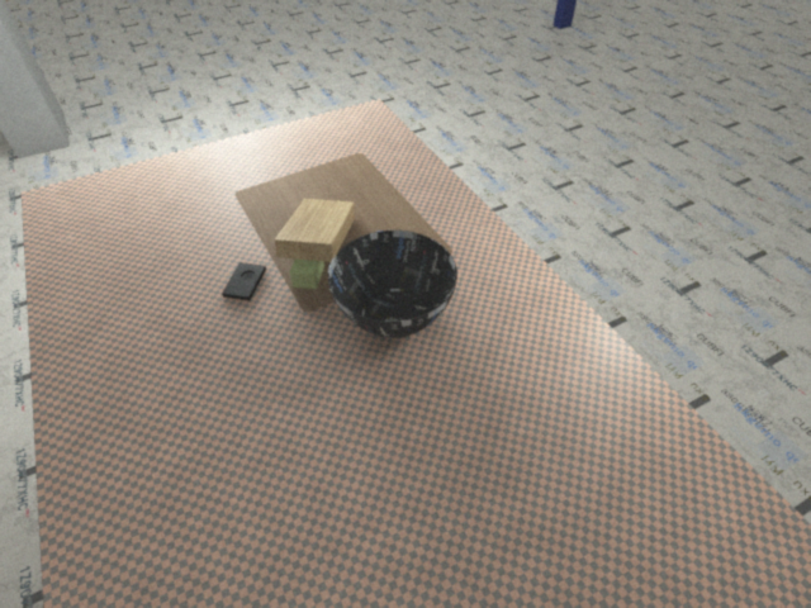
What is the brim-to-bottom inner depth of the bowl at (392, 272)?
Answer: 5 inches
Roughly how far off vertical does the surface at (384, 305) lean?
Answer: 90 deg
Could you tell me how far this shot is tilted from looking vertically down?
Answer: 42 deg
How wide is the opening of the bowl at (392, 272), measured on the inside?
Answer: 9 inches
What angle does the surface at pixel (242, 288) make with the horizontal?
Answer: 0 deg
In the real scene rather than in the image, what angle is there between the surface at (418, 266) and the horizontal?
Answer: 61 deg
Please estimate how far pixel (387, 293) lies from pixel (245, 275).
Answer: 12 inches
